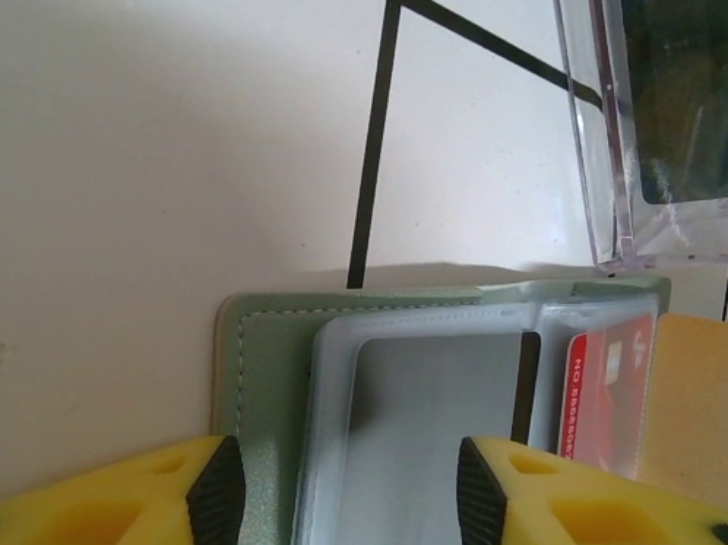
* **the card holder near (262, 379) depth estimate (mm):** 98
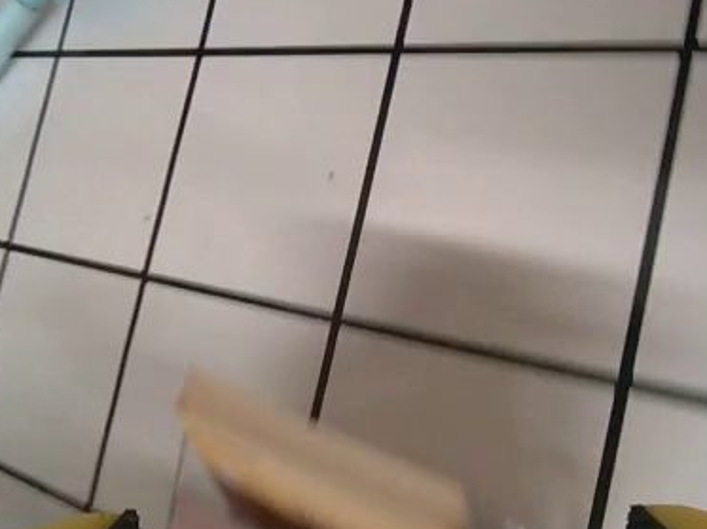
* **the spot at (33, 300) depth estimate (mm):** 355
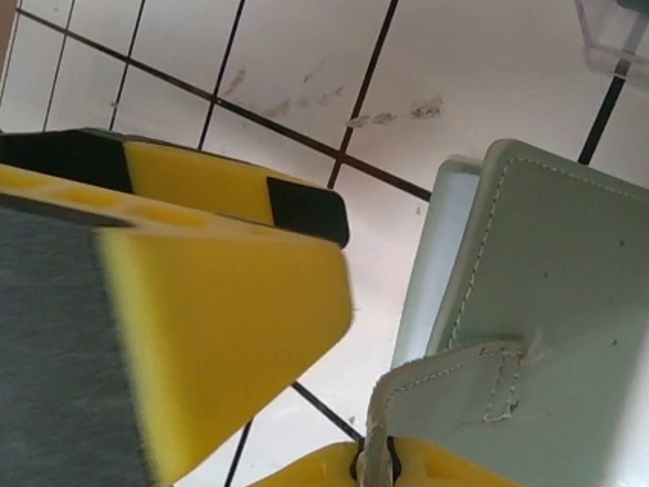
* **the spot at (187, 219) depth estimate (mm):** 91
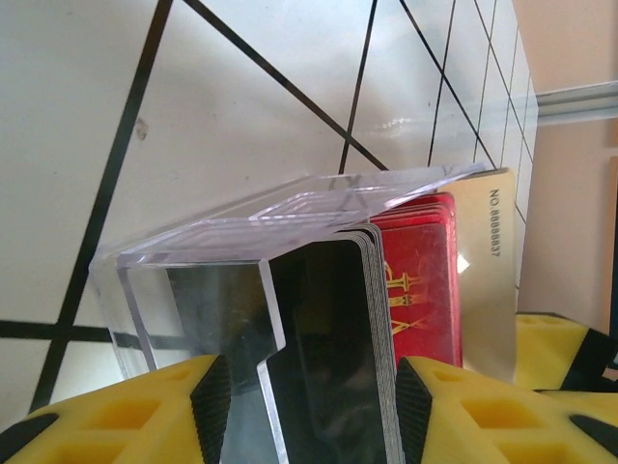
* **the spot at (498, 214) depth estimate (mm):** 143
